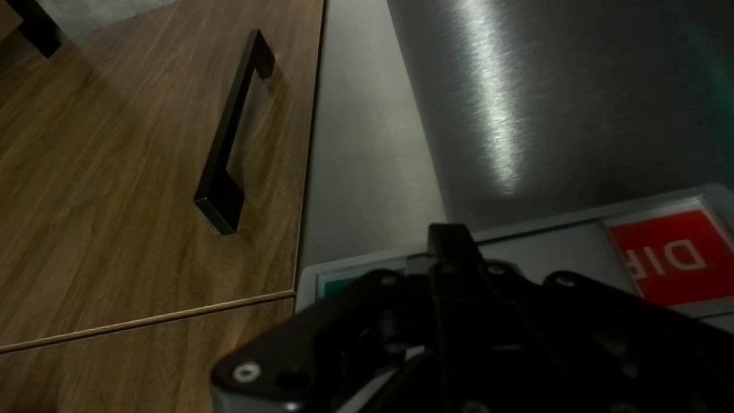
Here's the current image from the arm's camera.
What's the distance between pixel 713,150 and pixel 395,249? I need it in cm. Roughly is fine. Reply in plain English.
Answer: Pixel 395,249 lies at a distance from pixel 713,150 of about 14 cm.
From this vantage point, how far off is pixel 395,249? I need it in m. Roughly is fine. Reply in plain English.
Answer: Pixel 395,249 appears at a camera distance of 0.19 m.
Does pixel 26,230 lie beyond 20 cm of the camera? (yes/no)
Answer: yes
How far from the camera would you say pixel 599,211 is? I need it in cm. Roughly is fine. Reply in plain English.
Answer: Along the camera's viewing axis, pixel 599,211 is 17 cm out.
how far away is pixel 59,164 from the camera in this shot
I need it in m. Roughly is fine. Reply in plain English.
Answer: The camera sees pixel 59,164 at a depth of 0.41 m.
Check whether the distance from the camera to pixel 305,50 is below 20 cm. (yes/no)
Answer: no
